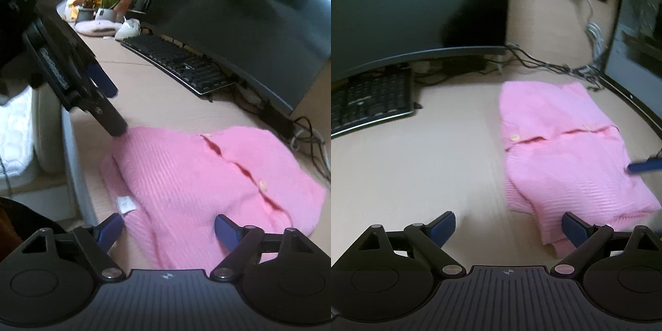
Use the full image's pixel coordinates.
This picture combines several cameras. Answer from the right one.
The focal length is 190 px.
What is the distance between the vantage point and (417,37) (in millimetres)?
258

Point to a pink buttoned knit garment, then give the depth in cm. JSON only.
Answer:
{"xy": [561, 158], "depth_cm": 19.8}

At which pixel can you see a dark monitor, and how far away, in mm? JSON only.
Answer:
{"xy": [380, 33], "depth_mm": 228}

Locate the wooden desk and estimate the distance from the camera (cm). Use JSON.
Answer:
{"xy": [405, 178], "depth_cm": 20.3}

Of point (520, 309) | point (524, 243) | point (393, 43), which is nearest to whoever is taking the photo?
point (520, 309)

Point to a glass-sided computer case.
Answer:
(660, 63)

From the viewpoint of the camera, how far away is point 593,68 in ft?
1.721

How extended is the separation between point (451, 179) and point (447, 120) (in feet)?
0.434

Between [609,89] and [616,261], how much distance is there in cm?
60.2

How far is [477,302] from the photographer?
4.5 centimetres

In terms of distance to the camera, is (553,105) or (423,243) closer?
(423,243)

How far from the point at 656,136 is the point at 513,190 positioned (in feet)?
1.336

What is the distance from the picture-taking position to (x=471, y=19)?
0.855ft

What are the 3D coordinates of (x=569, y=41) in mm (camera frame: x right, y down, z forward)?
(225, -399, 482)

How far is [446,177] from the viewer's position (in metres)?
0.209

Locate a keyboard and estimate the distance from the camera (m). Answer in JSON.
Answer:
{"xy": [355, 102], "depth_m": 0.267}

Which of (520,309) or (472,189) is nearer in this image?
(520,309)

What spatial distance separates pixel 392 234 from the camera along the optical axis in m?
0.080

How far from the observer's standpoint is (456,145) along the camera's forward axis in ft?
0.829

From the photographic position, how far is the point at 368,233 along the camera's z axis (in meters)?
0.076

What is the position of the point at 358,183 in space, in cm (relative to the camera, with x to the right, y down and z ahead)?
(-17.3, 2.2, 19.0)

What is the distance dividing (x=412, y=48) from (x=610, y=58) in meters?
0.554
